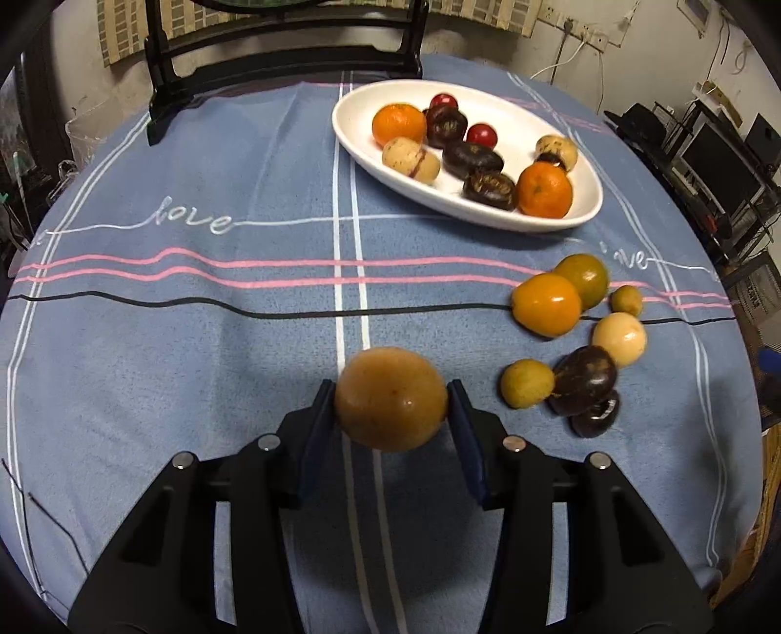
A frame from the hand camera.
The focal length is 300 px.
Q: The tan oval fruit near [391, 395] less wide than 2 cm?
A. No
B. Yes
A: A
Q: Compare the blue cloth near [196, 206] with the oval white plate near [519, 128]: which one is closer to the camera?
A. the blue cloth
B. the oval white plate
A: A
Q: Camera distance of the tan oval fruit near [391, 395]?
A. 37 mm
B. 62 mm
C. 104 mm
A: C
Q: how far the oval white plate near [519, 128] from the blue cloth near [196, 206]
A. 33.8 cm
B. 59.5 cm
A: A
